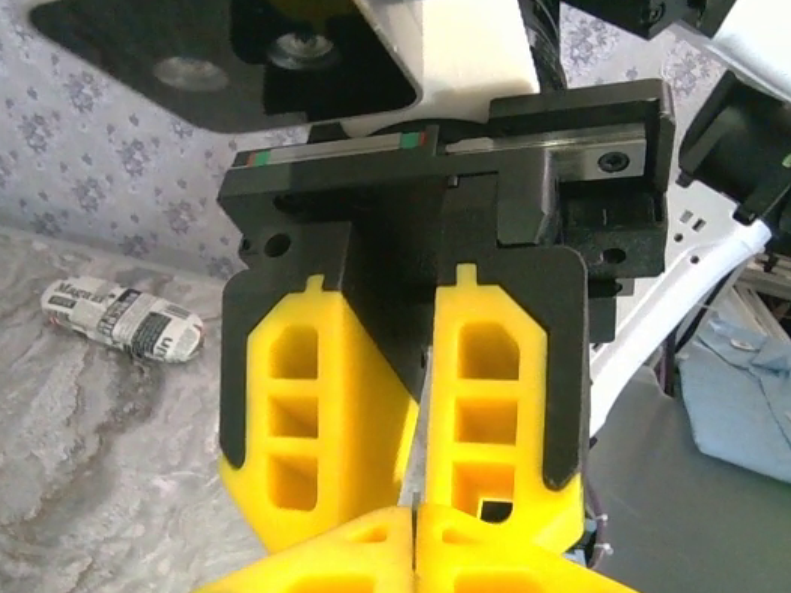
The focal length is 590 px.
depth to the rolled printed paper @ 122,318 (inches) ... 23
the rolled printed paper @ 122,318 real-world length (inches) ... 7
